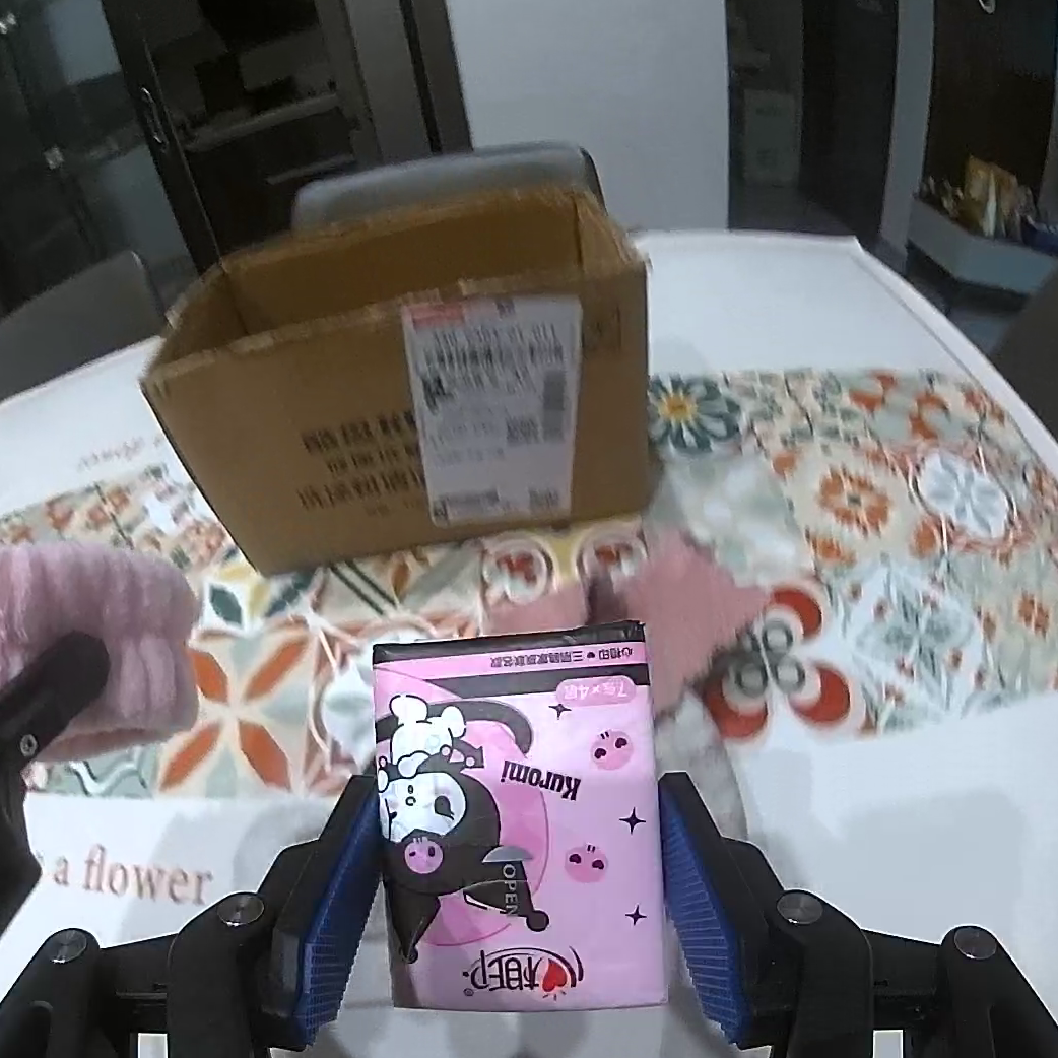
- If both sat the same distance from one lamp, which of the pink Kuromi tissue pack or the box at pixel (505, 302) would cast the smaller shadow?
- The pink Kuromi tissue pack
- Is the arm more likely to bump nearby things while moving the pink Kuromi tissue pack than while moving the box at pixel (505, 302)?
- No
